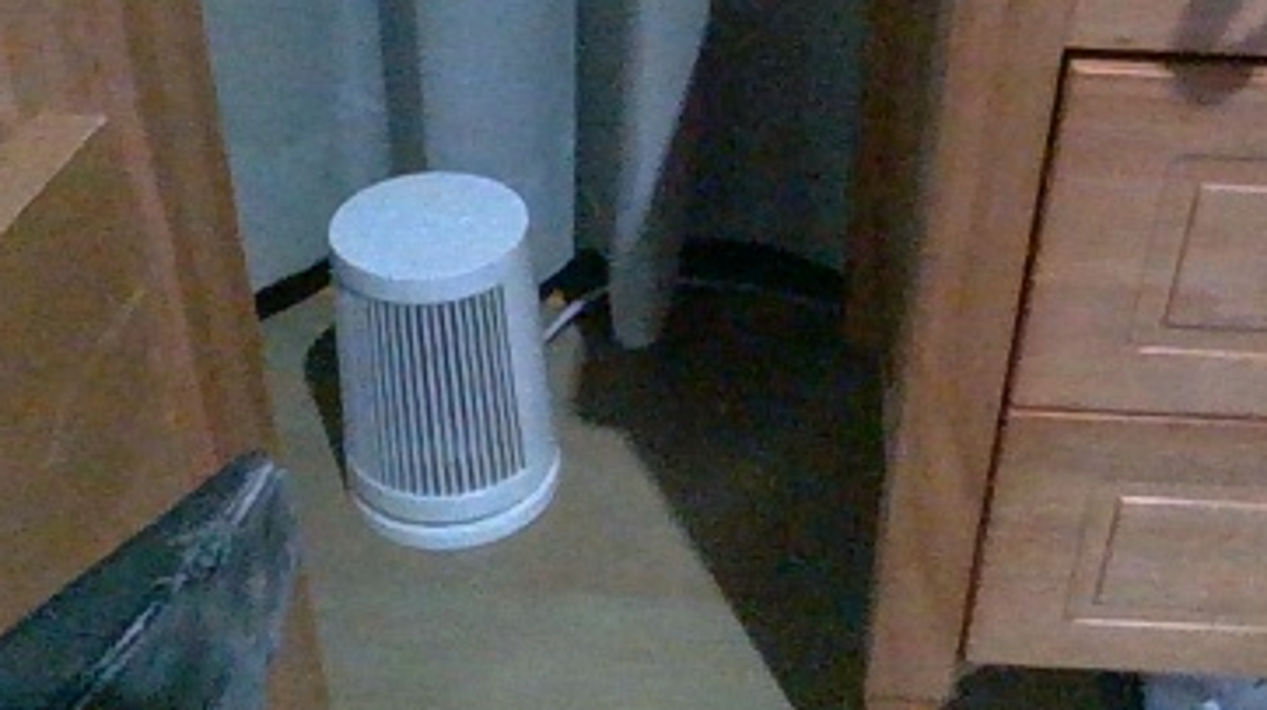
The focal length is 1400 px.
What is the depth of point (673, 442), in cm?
94.0
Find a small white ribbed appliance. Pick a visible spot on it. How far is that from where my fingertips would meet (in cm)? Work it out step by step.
Where the fingertips would meet: at (840, 515), depth: about 10.2 cm
Small white ribbed appliance: at (446, 393), depth: about 81.2 cm
Ahead = object depth - fingertip depth = 81.2 - 10.2 = 71.0 cm
Right of the fingertips: about -16.7 cm
Down from the fingertips: about 7.8 cm
Total distance = sqrt(ahead^2 + right^2 + down^2) = sqrt(71.0^2 + (-16.7)^2 + 7.8^2) = 73.4 cm
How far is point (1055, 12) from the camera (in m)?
0.439
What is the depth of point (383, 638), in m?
0.788
